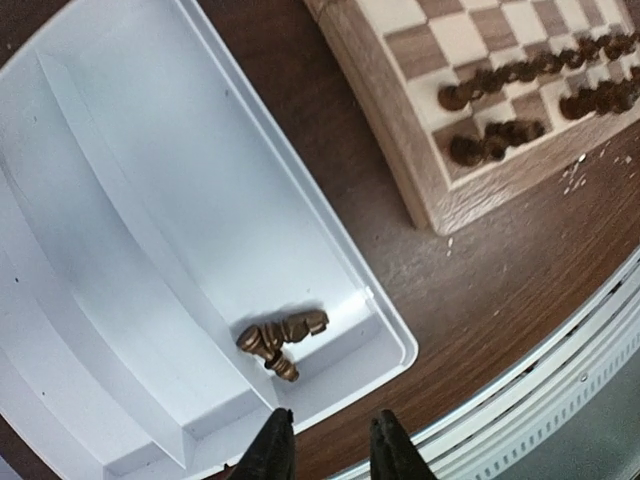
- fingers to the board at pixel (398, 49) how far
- 175mm
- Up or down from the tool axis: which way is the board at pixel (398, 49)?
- up
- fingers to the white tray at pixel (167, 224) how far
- 142mm
